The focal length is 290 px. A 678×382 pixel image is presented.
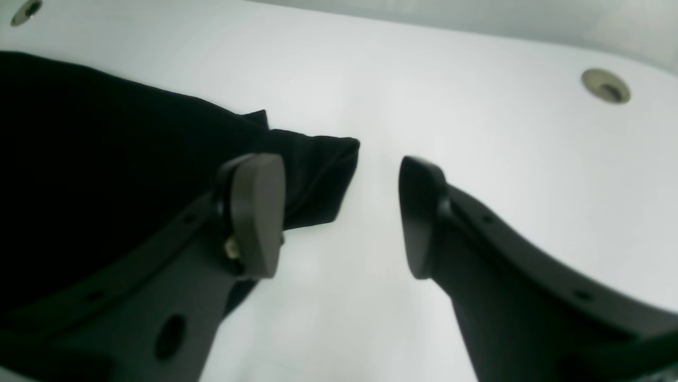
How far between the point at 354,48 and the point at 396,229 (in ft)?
0.908

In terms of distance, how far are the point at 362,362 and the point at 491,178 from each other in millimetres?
226

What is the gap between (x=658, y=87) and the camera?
15.34 inches

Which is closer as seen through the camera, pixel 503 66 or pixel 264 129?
pixel 264 129

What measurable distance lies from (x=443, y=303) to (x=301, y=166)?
0.603 feet

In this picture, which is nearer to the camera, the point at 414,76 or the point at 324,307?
the point at 324,307

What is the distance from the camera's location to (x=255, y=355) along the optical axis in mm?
229

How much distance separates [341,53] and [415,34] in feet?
0.396

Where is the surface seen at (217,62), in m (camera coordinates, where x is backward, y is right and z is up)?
(-0.392, -0.165, 0.174)

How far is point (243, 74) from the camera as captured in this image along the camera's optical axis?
383 mm

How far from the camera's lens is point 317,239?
276 millimetres

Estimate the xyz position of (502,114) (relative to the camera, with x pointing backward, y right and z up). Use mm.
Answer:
(-359, 202, 95)

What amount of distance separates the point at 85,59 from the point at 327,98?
33.6 cm

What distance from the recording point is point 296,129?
13.40 inches

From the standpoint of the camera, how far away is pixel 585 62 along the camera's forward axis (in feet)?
1.351

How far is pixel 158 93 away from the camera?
0.326m

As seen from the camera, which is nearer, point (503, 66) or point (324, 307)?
point (324, 307)

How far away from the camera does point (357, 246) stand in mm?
274

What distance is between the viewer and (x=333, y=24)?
440 mm

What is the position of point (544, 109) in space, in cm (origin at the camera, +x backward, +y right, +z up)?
(-36.6, 26.0, 10.4)

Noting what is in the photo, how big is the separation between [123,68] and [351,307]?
41.8 centimetres
